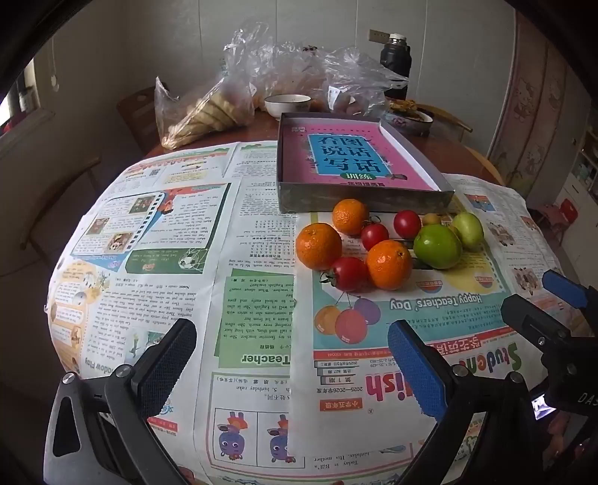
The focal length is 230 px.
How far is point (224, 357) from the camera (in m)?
0.156
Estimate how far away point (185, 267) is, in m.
0.210
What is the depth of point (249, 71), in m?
0.423
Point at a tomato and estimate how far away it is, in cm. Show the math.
Location: (374, 233)
Opposite edges: (361, 241), (385, 227)
Apparent span = √((385 − 361)² + (241 − 227)²) = 28 px
Real span ≈ 2.7 cm
Distance from the camera = focal length × real span ÷ apparent span = 230 × 2.7 ÷ 28 = 22.2 cm
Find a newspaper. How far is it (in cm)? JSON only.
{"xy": [190, 236], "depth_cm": 24.1}
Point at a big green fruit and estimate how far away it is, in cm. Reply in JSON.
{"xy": [437, 244], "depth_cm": 18.9}
